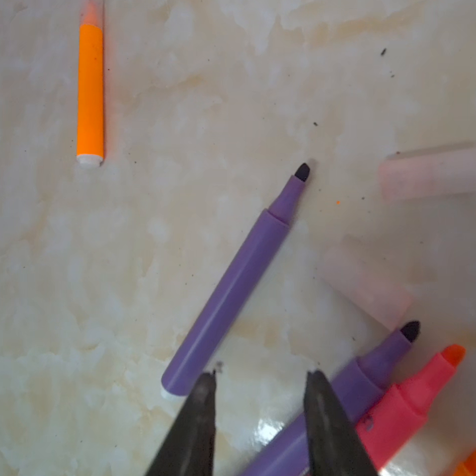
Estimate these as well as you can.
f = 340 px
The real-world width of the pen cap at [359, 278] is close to 0.020 m.
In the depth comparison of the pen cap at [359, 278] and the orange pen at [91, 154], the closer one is the pen cap.
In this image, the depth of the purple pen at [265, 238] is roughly 0.155 m.
